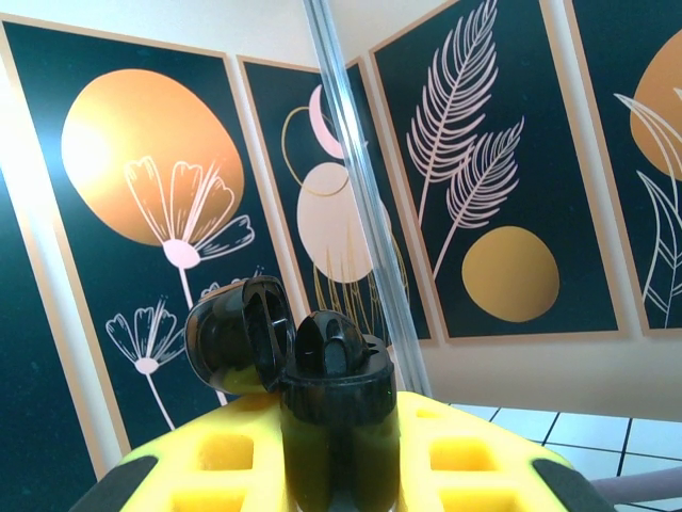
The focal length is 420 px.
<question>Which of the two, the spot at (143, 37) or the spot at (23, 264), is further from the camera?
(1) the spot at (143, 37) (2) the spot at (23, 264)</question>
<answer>1</answer>
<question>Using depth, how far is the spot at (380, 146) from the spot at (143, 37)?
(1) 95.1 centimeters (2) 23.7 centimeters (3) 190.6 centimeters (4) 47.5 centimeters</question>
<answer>4</answer>
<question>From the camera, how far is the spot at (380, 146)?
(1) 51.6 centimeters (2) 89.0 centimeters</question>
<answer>2</answer>
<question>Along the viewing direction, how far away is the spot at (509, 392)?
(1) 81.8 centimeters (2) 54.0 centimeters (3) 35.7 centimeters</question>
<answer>1</answer>
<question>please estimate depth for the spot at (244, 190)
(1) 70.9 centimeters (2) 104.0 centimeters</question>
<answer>1</answer>
